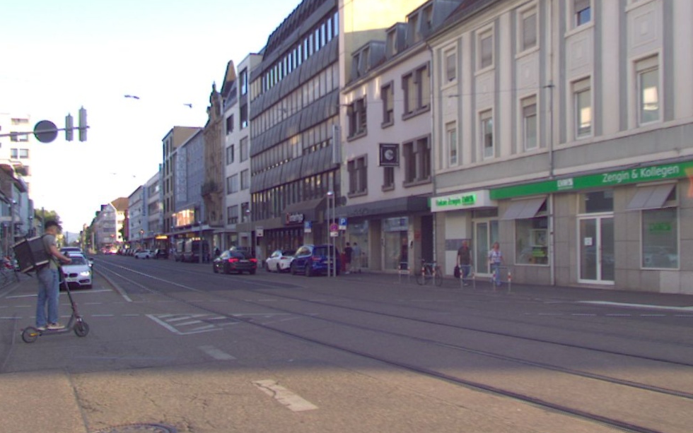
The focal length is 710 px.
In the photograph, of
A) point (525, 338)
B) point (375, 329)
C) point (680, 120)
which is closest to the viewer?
point (525, 338)

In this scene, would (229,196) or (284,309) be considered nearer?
(284,309)

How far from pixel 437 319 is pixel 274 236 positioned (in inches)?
1849

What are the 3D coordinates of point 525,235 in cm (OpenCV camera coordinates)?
(703, 74, 2799)

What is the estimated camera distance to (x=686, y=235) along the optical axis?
20257mm

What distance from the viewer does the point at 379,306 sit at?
16662mm

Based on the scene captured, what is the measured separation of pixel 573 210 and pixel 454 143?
8621 mm

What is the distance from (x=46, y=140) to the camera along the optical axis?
2252 centimetres

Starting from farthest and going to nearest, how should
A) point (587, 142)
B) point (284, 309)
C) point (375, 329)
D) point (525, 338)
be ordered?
point (587, 142), point (284, 309), point (375, 329), point (525, 338)

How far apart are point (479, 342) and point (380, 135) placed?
3043cm

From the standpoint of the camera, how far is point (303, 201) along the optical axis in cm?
5249

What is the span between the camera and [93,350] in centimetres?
926

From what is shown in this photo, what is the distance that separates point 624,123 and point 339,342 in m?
16.1

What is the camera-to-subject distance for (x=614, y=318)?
13.4 metres

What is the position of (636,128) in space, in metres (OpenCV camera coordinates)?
(8.88, -2.59, 22.08)

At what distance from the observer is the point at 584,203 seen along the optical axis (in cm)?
2507

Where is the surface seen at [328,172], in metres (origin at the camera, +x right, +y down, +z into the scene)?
(-1.22, -2.82, 46.79)

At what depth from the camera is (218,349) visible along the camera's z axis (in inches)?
364

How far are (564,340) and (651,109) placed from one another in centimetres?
1434

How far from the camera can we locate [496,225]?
1255 inches

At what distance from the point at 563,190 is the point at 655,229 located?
12.9 feet

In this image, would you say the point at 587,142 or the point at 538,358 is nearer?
the point at 538,358
